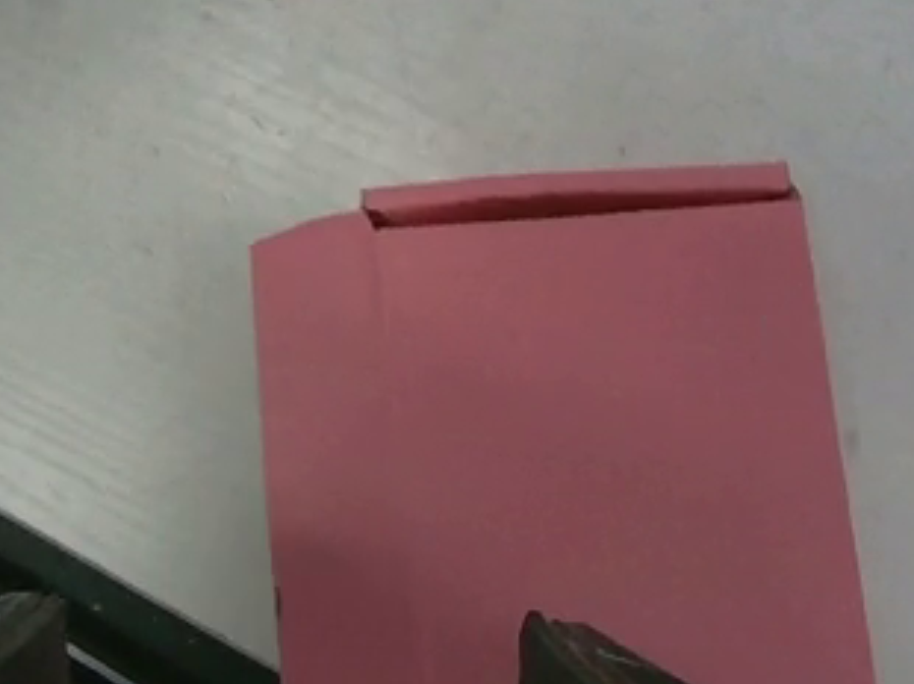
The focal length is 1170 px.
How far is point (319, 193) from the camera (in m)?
0.241
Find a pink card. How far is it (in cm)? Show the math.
Position in the image: (546, 396)
Endpoints: (273, 551), (845, 497)
Size in pixels = √((845 − 273)² + (551 − 497)²) = 575 px
Actual size ≈ 9.7 cm
Distance from the camera = focal length × actual size ÷ size in pixels = 1170 × 9.7 ÷ 575 = 19.7 cm
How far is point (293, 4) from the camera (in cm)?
24.9
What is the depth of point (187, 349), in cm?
23.6
